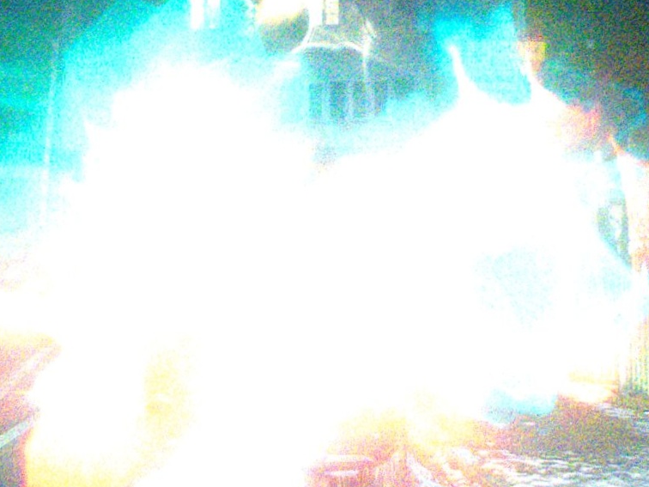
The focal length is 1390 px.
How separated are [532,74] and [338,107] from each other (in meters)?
23.0

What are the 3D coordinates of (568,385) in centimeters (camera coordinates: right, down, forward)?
(231, 128, 1334)

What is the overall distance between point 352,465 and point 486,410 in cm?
456

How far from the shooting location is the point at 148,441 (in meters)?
7.20

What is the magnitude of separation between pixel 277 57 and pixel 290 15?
1465 mm

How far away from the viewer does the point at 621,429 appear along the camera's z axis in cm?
1061

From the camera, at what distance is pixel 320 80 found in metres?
48.0

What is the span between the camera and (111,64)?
48.8 metres

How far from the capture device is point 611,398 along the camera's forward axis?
12.6 m

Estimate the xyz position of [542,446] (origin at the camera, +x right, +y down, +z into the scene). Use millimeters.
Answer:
(1504, 1331, 9712)

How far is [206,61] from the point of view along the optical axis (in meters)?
48.4

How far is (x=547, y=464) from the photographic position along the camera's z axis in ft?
29.3

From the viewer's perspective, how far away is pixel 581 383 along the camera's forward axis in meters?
13.4

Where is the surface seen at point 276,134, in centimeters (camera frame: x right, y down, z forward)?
(-166, -360, 4810)

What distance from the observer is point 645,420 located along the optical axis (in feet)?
36.4

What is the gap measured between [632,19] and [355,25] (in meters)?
35.4
